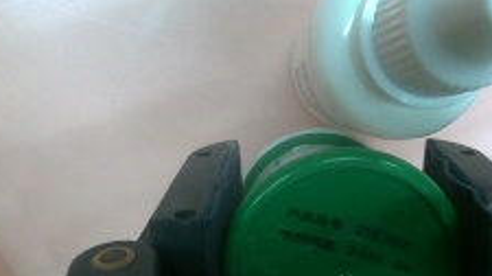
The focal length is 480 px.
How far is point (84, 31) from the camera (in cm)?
11.7
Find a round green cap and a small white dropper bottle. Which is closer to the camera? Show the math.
Round green cap: at (340, 266), depth ≈ 7.5 cm
Small white dropper bottle: at (414, 40), depth ≈ 5.4 cm
Compare the depths: 5.4 < 7.5
Closer: small white dropper bottle
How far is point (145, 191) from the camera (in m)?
0.127
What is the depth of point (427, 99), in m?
0.068
